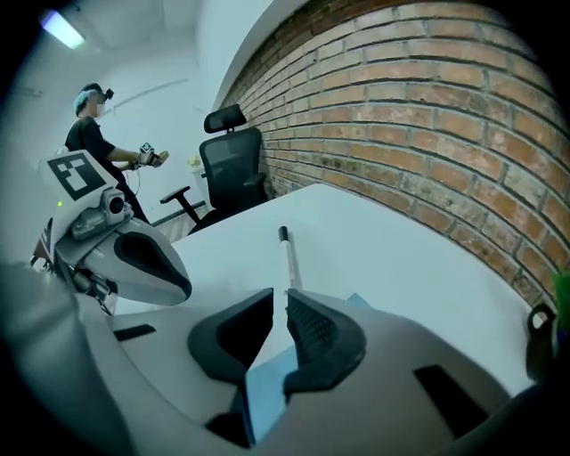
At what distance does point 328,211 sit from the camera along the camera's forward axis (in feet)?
0.944

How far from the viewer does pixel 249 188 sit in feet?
1.893

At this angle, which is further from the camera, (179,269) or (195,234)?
(195,234)

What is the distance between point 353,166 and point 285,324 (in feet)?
1.585

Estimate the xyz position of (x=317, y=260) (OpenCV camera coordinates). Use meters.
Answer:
(0.051, 0.053, 0.189)

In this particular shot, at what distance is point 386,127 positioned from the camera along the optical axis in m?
0.263

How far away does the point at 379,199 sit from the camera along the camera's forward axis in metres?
0.374

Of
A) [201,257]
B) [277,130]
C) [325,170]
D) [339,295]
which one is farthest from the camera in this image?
[277,130]

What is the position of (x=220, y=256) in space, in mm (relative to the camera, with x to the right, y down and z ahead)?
(-108, 55, 220)

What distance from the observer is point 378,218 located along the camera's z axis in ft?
0.803

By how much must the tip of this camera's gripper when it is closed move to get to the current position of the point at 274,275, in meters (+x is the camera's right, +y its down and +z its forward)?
(-0.003, 0.018, 0.072)

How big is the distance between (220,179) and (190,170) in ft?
2.085

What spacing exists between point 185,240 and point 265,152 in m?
0.861

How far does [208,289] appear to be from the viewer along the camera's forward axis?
0.556 feet

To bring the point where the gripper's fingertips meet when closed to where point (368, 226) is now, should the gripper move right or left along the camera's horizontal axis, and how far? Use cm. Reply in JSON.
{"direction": "right", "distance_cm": 17.0}

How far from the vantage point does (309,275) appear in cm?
17.1

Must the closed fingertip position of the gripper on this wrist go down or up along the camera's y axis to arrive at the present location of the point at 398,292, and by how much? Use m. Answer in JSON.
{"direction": "down", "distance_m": 0.032}

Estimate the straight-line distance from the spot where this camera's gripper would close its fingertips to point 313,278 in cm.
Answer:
7.9

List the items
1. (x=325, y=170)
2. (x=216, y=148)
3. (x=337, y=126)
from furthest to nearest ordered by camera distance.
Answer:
(x=216, y=148)
(x=325, y=170)
(x=337, y=126)

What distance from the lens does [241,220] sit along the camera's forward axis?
0.302 meters

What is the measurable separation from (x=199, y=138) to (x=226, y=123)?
4.485 ft

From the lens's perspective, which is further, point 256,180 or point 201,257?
point 256,180

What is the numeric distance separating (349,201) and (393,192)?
16.6cm

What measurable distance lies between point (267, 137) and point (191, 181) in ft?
6.072

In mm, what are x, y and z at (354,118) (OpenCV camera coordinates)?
(223, -328, 326)

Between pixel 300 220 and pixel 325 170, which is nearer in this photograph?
pixel 300 220

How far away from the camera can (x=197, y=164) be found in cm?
126.9
